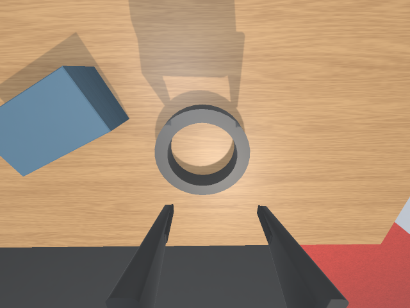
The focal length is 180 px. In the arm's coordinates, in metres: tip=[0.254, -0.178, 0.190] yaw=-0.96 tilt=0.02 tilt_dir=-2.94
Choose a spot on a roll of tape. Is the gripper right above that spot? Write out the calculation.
Roll of tape: at (201, 180)
Going straight down, the gripper lands at: (211, 152)
Error right in the image ≈ -0.011 m
Error up in the image ≈ -0.034 m
Image right, in the arm's axes = (cos(yaw), sin(yaw)) = (cos(-0.96), sin(-0.96)) = (0.574, -0.819)
Image up, in the arm's axes = (-sin(yaw), cos(yaw)) = (0.819, 0.574)
Move = error right × image right + error up × image up = -0.011 × (0.574, -0.819) + (-0.034) × (0.819, 0.574) = (-0.034, -0.011) m
Target = tip + move = (0.254, -0.178) + (-0.034, -0.011) = (0.220, -0.189) m
Length of the move = √((-0.034)² + (-0.011)²) = 0.036 m
Lined up (within 0.02 m)? 0.036 ≥ 0.02, so no
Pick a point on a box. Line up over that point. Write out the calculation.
Box: at (57, 117)
Going straight down, the gripper lands at: (211, 152)
Error right in the image ≈ -0.137 m
Error up in the image ≈ 0.050 m
Image right, in the arm's axes = (cos(yaw), sin(yaw)) = (cos(-0.96), sin(-0.96)) = (0.574, -0.819)
Image up, in the arm's axes = (-sin(yaw), cos(yaw)) = (0.819, 0.574)
Move = error right × image right + error up × image up = -0.137 × (0.574, -0.819) + 0.050 × (0.819, 0.574) = (-0.038, 0.141) m
Target = tip + move = (0.254, -0.178) + (-0.038, 0.141) = (0.216, -0.037) m
Length of the move = √((-0.038)² + 0.141²) = 0.146 m
Lined up to begin with (within 0.02 m)? 0.146 ≥ 0.02, so no
